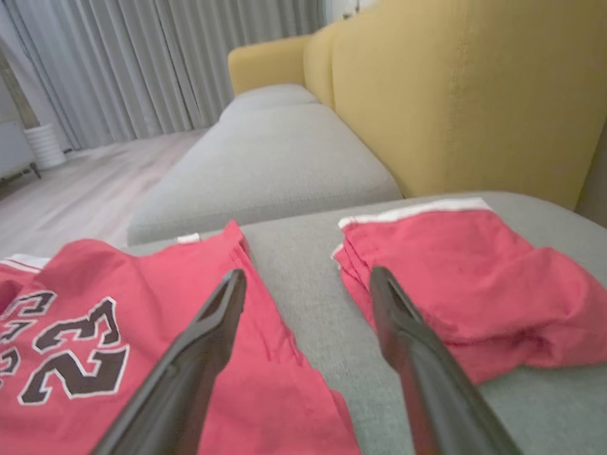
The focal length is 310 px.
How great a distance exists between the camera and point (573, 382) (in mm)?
176

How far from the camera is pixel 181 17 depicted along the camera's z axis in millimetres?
3095

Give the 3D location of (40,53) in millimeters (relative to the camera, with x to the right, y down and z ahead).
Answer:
(-2614, -1735, 3100)

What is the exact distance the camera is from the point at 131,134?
11.530ft

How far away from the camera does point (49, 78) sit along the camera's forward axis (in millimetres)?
3203

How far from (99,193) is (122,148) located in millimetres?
1459

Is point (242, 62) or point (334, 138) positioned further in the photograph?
point (242, 62)

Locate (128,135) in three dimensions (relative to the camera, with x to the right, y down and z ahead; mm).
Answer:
(-1943, -1020, 3516)

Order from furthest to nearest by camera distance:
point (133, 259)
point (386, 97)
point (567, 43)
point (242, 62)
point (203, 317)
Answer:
point (242, 62) → point (386, 97) → point (567, 43) → point (133, 259) → point (203, 317)

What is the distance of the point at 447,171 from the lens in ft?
1.849

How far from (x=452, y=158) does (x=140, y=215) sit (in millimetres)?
593

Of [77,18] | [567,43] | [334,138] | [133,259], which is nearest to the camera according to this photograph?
[133,259]

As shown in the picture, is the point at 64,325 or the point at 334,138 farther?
the point at 334,138

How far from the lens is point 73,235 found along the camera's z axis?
1436 millimetres

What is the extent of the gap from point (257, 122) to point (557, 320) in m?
1.104

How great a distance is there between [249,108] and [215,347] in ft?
5.719

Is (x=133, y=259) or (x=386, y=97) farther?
(x=386, y=97)

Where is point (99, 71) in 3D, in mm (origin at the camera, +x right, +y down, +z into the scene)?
(-2074, -1586, 3226)

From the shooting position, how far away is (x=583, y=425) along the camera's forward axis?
6.07 inches

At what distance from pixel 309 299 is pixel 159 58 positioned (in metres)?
3.747

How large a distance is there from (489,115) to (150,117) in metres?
3.690

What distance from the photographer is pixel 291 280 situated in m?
0.288

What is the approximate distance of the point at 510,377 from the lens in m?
0.182
